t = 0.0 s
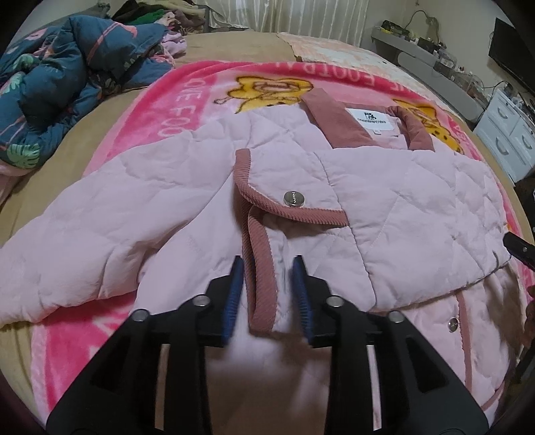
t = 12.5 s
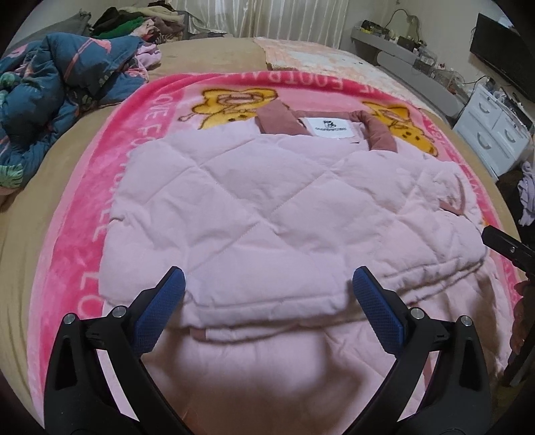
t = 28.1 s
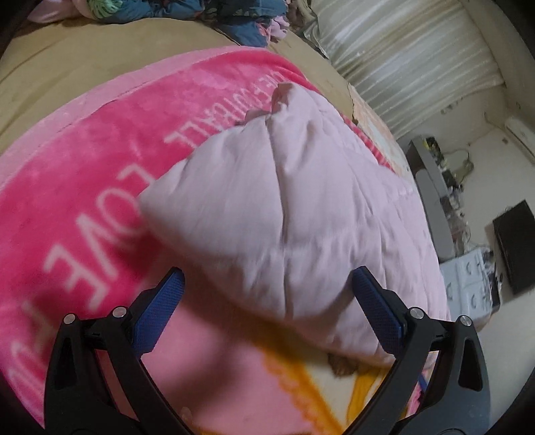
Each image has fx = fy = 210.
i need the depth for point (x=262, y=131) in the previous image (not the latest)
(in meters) 0.261m
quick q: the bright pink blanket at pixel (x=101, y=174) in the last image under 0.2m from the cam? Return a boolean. True
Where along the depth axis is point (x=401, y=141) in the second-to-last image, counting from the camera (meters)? 0.310m
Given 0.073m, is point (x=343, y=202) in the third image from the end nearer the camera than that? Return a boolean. False
